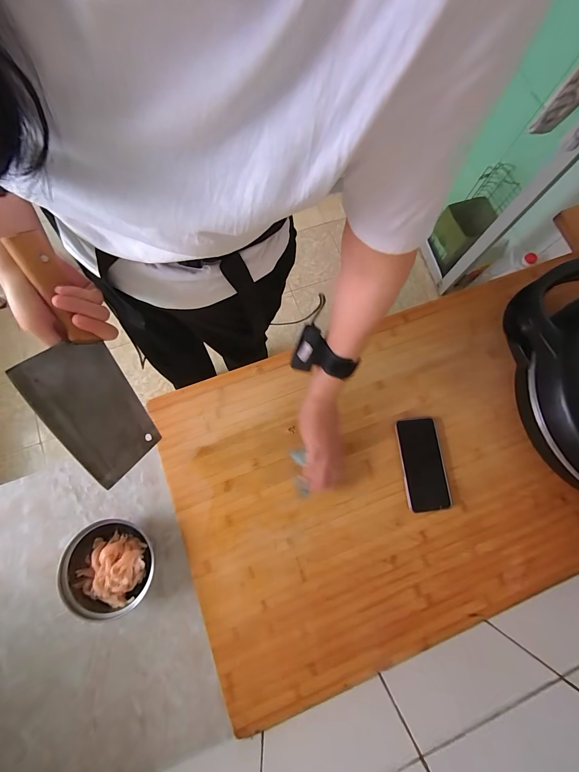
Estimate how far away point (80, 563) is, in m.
0.483
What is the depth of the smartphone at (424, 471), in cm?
56.5
